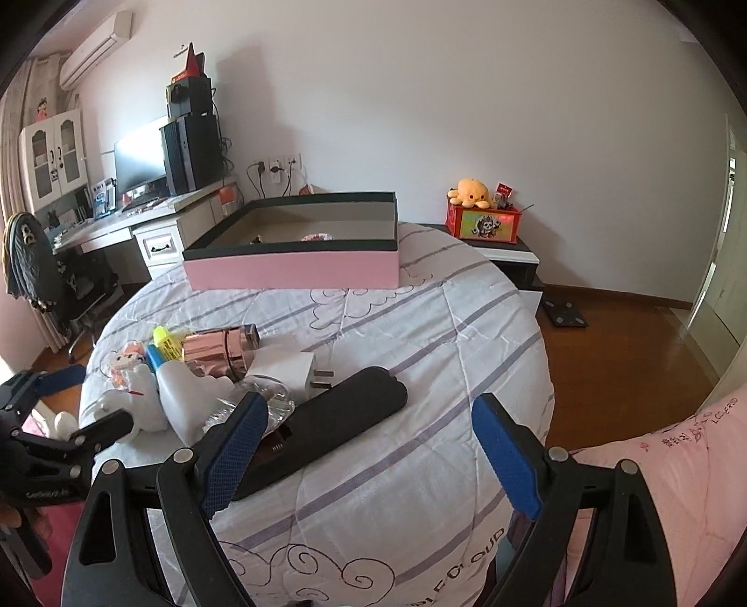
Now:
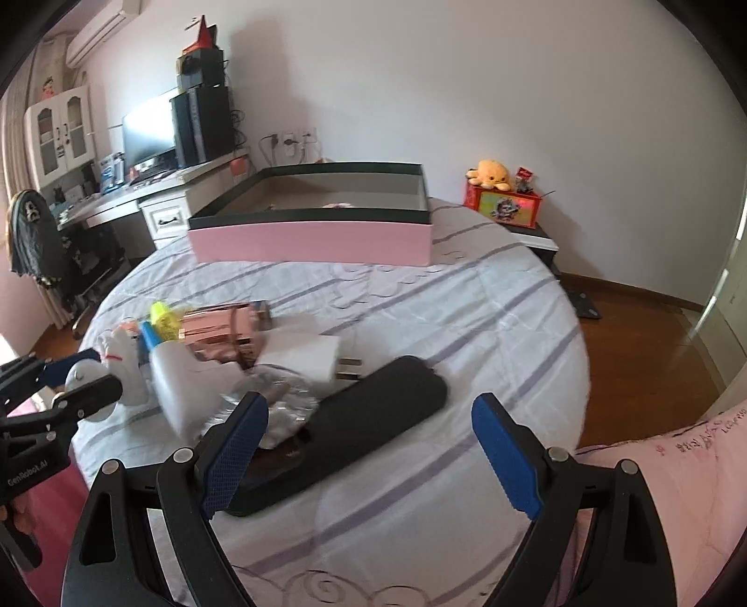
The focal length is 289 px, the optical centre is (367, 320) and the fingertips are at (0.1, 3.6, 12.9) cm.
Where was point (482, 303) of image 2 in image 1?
[444, 319]
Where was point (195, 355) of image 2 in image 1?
[195, 371]
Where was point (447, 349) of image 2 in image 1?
[409, 359]
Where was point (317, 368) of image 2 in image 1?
[296, 378]
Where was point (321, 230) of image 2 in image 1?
[302, 260]
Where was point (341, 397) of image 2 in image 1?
[315, 402]
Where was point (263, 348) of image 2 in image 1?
[251, 363]
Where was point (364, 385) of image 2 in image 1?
[334, 392]
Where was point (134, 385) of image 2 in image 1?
[142, 398]
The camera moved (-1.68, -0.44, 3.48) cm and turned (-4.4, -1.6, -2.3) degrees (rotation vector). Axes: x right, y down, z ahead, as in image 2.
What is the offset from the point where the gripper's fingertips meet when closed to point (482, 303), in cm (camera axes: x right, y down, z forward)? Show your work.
Same point in image 1: (444, 319)
Lens distortion: too large to triangulate
Depth ~ 23.3 cm
Right of the camera ~ 9.8 cm
Down from the camera ~ -1.4 cm
From the fingertips = (right, down, depth) - fingertips = (9.8, -1.4, 23.3) - (0.1, 3.6, 12.9) = (9.7, -5.0, 10.4) cm
Between the fingers? no
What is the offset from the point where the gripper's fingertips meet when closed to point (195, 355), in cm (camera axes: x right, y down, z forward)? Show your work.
Same point in image 1: (195, 371)
Lens distortion: too large to triangulate
Depth ~ 16.3 cm
Right of the camera ~ -11.2 cm
Down from the camera ~ 2.3 cm
From the fingertips = (right, down, depth) - fingertips = (-11.2, 2.3, 16.3) - (0.1, 3.6, 12.9) = (-11.3, -1.3, 3.4) cm
Between the fingers? no
